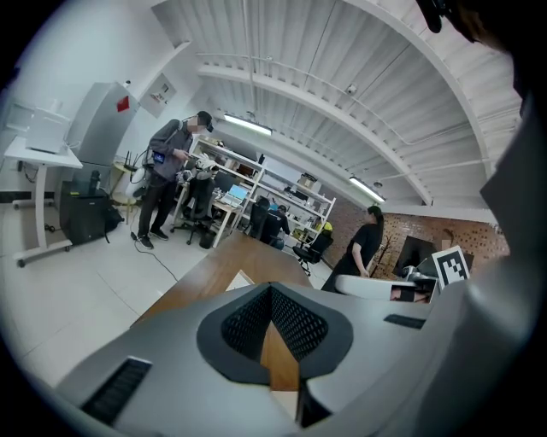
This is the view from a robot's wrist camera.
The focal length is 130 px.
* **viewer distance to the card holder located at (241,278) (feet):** 0.9
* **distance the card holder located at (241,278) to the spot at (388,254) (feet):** 12.2
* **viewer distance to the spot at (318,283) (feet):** 8.3
